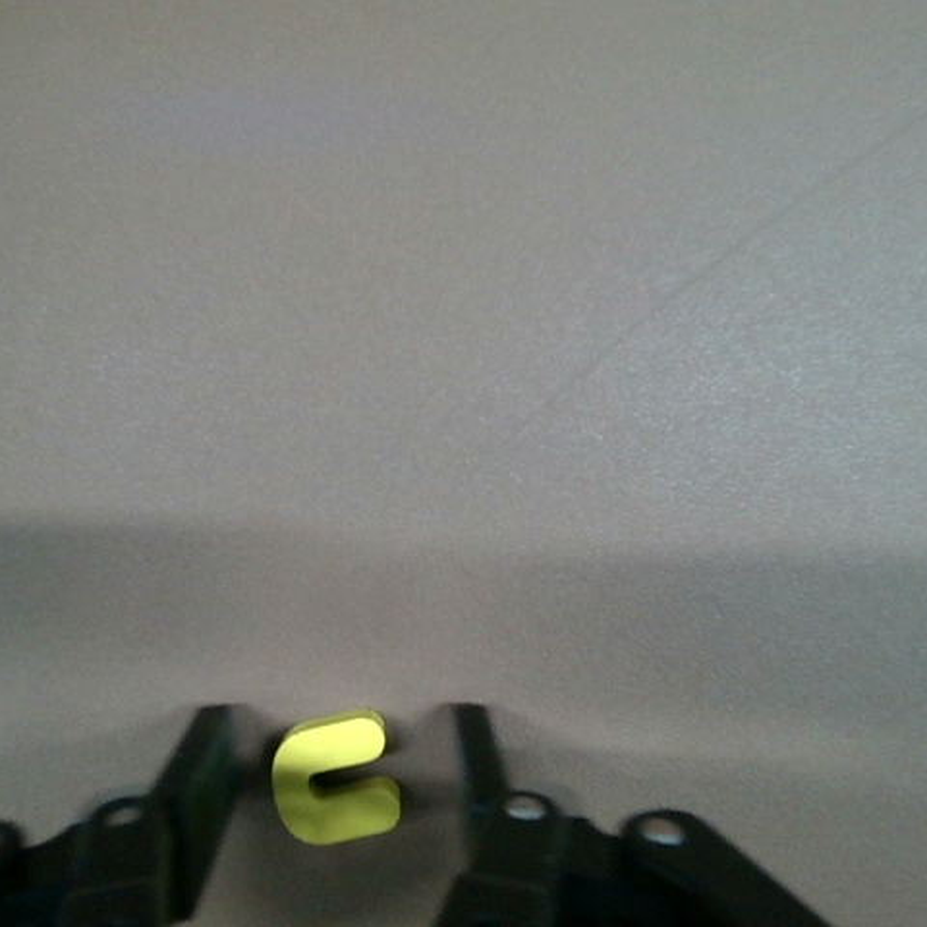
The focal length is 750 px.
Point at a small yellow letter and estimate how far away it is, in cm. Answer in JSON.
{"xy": [323, 744], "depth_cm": 15.0}
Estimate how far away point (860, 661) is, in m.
0.158
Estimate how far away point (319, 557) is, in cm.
16.2
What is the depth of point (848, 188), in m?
0.161
